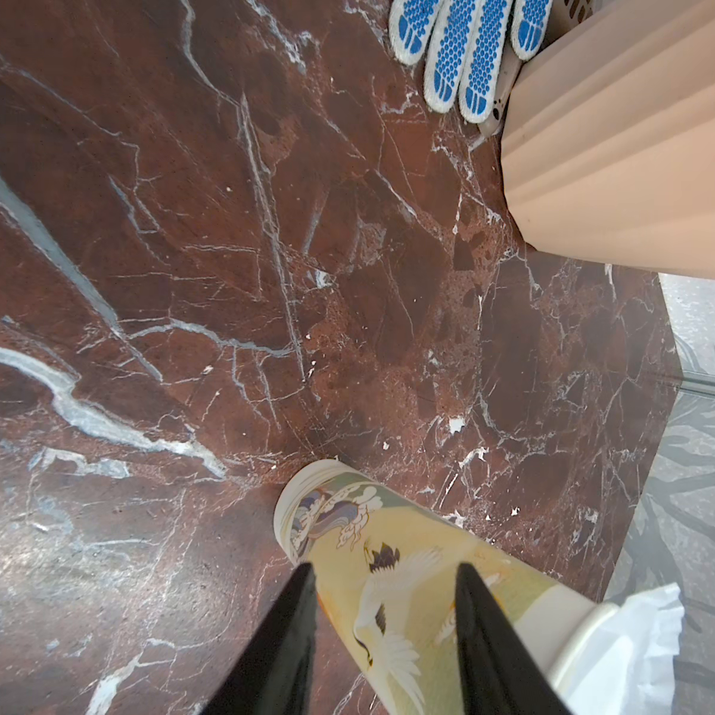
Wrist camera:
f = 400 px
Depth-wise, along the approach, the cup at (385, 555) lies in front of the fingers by 56 millimeters.
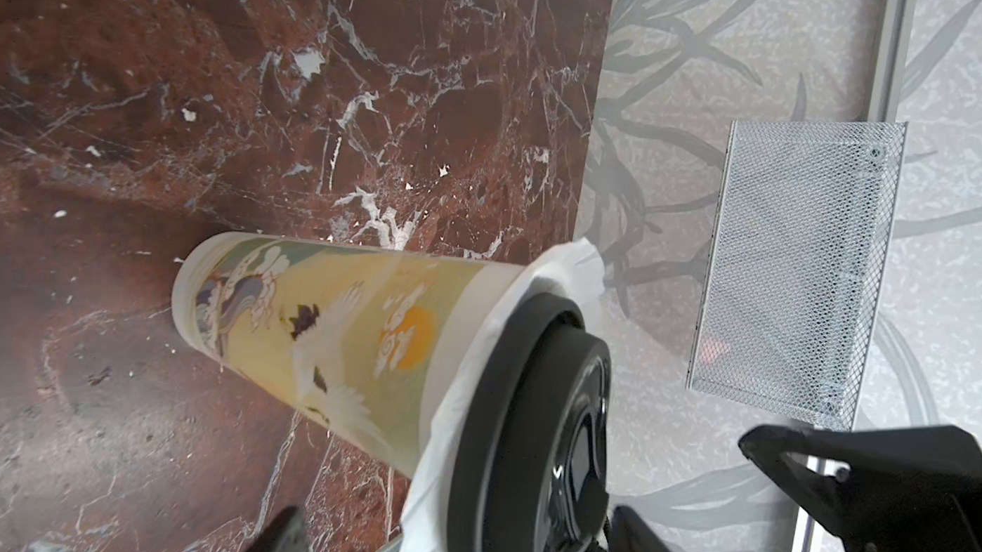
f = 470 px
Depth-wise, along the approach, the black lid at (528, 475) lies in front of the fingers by 22 millimeters.
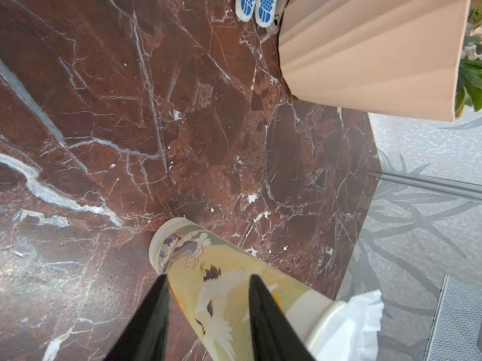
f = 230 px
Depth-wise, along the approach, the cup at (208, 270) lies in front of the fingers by 58 millimeters.
